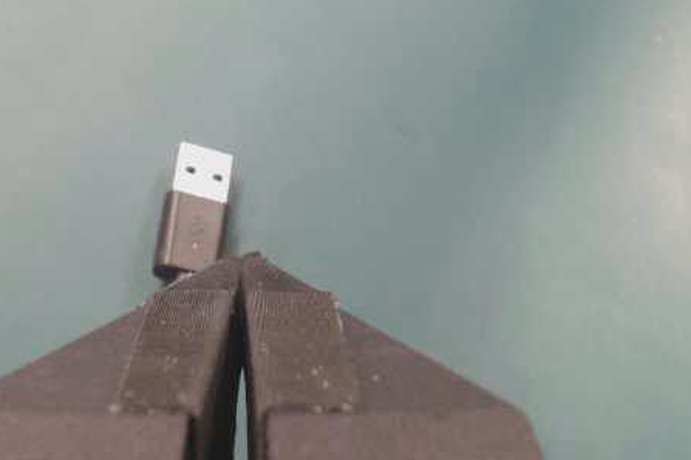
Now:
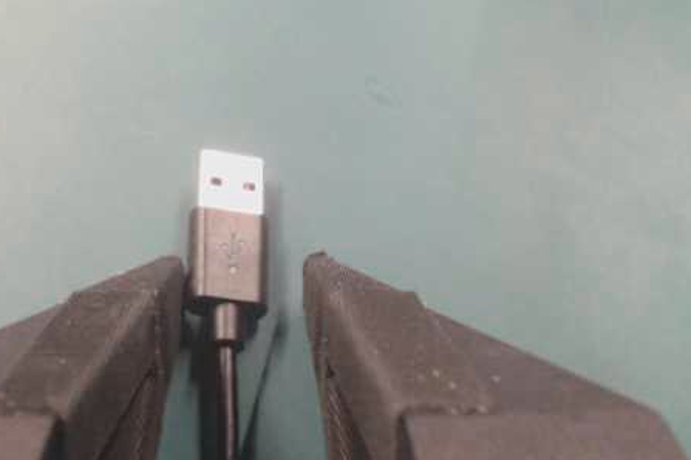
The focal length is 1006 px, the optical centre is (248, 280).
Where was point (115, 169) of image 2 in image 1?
[124, 257]
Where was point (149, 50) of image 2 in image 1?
[163, 168]
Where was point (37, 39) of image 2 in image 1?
[76, 140]
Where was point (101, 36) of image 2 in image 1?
[127, 148]
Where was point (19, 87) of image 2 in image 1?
[56, 176]
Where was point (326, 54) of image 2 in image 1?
[300, 201]
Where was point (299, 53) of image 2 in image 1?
[279, 195]
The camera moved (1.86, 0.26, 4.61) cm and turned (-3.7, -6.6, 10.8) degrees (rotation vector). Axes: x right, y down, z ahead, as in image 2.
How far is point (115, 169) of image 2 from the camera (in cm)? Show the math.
In image 1: (124, 257)
Lens distortion: small
Without the rotation = (124, 257) rotated by (3.7, 6.6, -10.8) degrees = (231, 205)
Disparity in x = 231 - 115 = 116 px
Pixels from centre = 231 - 248 = -17 px
Depth = (focal length * move right - pixels from centre * move ahead) / disparity = (1006 * 1.86 - (-17) * 4.61) / 116 = (1871.16 - (-78.37)) / 116 = 1949.53 / 116 = 16.8 cm
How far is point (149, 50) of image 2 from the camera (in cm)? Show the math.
In image 1: (163, 168)
Lens distortion: small
Without the rotation = (163, 168) rotated by (3.7, 6.6, -10.8) degrees = (253, 110)
Disparity in x = 253 - 149 = 104 px
Pixels from centre = 253 - 248 = 5 px
Depth = (focal length * move right - pixels from centre * move ahead) / disparity = (1006 * 1.86 - 5 * 4.61) / 104 = (1871.16 - 23.05) / 104 = 1848.11 / 104 = 17.8 cm
